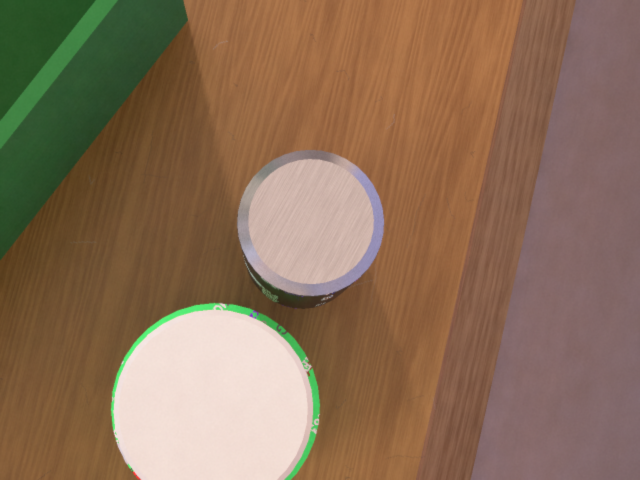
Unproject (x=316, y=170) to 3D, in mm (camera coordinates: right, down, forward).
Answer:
(-1, -25, 461)

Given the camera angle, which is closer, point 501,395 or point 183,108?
point 183,108

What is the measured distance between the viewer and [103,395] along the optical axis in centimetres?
58.3

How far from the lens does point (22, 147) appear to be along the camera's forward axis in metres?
0.495

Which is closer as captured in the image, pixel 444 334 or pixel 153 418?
pixel 153 418

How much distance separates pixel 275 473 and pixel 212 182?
0.603 feet

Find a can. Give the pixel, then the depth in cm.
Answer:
(309,227), 45.9 cm

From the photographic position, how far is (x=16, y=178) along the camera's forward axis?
0.518 metres

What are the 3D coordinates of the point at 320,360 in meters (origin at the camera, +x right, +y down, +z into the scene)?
(0.000, 0.055, 0.588)

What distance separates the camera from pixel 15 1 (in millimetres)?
595

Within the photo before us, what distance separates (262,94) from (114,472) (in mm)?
186

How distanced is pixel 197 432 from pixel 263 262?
0.064 m

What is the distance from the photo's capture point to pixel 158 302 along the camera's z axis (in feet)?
1.928

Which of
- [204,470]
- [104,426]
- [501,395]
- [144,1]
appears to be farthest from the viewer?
[501,395]

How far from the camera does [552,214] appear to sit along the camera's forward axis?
1397 mm

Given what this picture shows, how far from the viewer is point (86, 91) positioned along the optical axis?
52.4cm

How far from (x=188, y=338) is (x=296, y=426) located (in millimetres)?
49

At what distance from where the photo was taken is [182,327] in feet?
1.485
